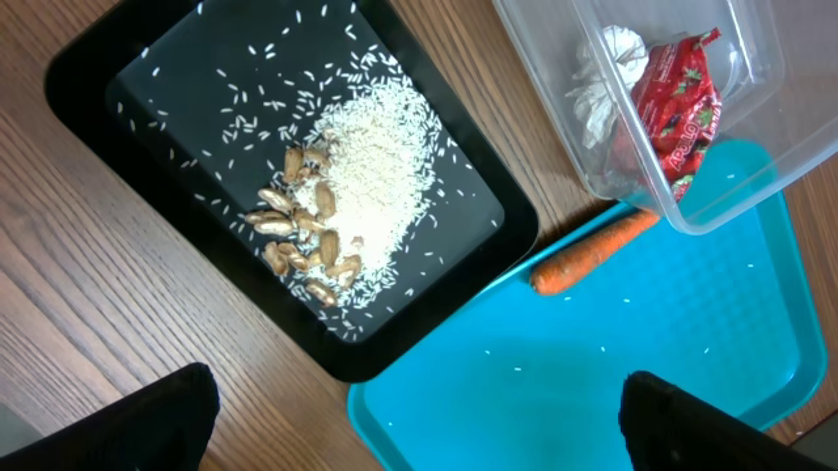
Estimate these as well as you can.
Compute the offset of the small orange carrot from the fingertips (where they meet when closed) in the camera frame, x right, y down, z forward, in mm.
(108, -6, 232)
